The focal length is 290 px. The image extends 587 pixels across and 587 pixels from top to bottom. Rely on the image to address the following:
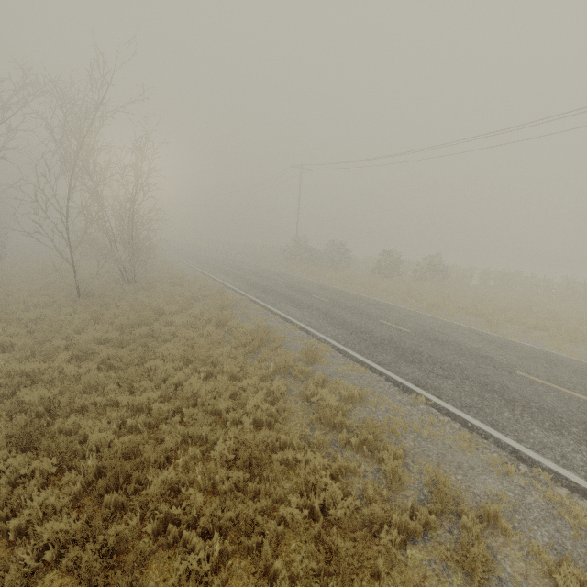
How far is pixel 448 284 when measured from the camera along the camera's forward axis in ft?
80.8

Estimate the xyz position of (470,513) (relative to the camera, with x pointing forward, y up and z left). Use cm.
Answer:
(466, -349, -282)

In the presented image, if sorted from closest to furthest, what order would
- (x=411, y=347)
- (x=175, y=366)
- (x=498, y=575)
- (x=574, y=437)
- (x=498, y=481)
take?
1. (x=498, y=575)
2. (x=498, y=481)
3. (x=574, y=437)
4. (x=175, y=366)
5. (x=411, y=347)

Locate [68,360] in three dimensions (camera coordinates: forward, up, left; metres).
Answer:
(9.84, -2.26, 7.55)

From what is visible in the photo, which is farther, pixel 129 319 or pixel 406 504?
pixel 129 319

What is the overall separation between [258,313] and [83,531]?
12042mm

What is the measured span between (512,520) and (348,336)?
786 centimetres

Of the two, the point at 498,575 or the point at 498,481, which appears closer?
the point at 498,575

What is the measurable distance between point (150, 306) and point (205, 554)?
13842 mm

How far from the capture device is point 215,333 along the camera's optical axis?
11648mm

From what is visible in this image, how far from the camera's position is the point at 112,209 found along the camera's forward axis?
808 inches

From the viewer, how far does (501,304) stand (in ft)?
62.4

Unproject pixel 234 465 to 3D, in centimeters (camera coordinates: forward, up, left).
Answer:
(599, -351, 121)

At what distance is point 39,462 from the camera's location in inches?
204

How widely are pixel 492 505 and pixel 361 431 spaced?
2.39 m

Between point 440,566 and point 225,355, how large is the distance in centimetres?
772

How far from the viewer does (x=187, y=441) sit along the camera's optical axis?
21.3ft

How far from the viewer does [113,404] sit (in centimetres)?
780

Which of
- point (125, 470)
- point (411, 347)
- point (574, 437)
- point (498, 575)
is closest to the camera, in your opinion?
point (498, 575)

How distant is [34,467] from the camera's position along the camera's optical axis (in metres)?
5.29

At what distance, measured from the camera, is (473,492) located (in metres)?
5.31
